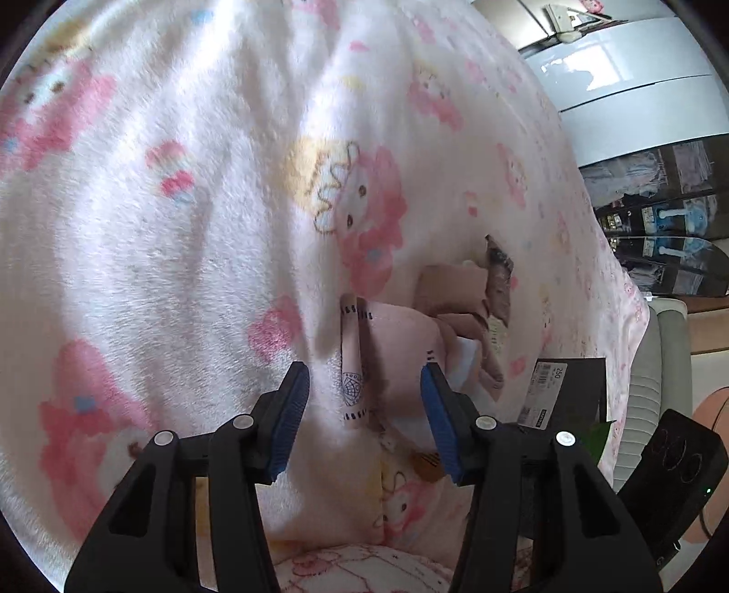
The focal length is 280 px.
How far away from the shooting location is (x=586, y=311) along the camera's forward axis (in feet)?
1.822

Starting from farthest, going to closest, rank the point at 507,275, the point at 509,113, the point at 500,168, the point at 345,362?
the point at 509,113 → the point at 500,168 → the point at 507,275 → the point at 345,362

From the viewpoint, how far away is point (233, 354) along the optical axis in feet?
0.349

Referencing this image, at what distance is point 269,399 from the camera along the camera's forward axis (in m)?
0.088

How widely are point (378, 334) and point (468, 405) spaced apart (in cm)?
6.2

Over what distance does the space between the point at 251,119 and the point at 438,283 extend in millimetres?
143

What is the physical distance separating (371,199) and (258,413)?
0.403 ft

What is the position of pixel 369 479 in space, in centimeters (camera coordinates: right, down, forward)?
(0.4, 11.1, 14.6)

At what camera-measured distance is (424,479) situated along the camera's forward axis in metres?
0.174

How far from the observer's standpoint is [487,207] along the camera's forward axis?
24.3 cm

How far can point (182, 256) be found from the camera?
91 millimetres

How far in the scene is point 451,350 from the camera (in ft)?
0.478

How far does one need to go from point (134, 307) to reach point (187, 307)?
0.023 meters

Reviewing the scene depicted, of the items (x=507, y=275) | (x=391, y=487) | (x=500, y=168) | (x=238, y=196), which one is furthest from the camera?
(x=500, y=168)

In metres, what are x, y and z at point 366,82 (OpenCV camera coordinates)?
(0.003, -0.147, 0.150)

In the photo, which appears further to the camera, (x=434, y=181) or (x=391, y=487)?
(x=434, y=181)

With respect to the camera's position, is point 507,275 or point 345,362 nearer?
point 345,362

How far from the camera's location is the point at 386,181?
0.159 meters

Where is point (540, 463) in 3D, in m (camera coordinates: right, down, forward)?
(0.050, 0.047, 0.057)

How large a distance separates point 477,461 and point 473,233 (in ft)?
0.657

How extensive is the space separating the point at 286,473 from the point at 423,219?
172 mm

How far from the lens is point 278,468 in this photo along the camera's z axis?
0.069 metres
